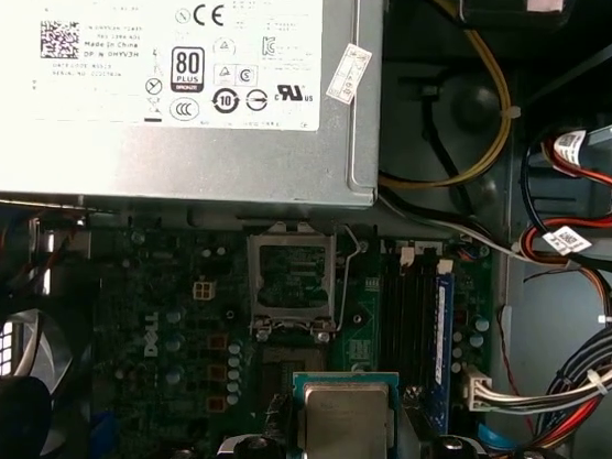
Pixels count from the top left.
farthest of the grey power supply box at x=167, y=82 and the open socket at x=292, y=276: The open socket.
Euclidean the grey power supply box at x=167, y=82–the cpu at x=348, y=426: 122 mm.
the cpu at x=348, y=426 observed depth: 147 mm.
